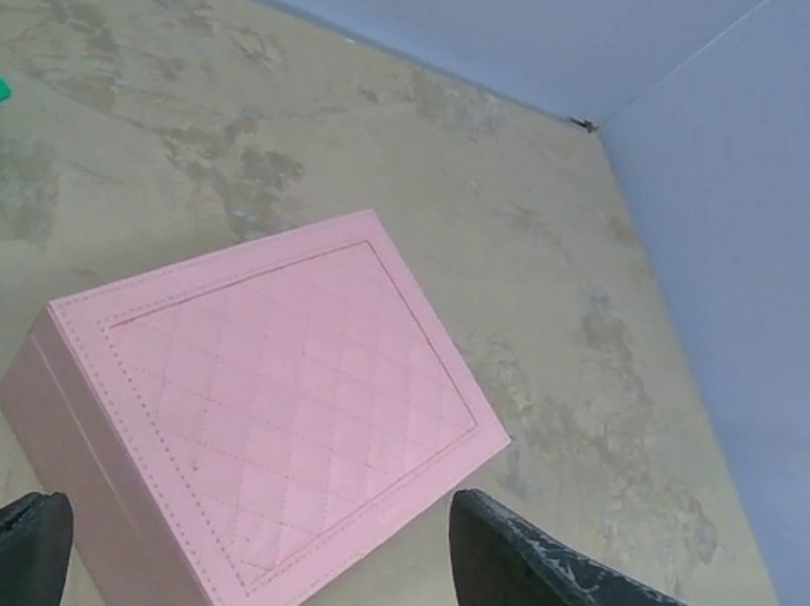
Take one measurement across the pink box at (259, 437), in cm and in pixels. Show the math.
Physical span ~ 16.9 cm
Edges: (163, 269), (337, 574)
Span in the image = sqrt((337 - 163)**2 + (574 - 269)**2) = 351 px
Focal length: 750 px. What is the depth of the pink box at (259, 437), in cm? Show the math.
Distance from the camera = focal length * physical span / span in the image = 750 * 16.9 / 351 = 36.1 cm
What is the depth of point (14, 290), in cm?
43.1
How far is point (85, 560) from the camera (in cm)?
38.7
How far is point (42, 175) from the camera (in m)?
0.472
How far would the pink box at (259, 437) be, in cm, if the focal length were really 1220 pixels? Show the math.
Distance from the camera = focal length * physical span / span in the image = 1220 * 16.9 / 351 = 58.7 cm
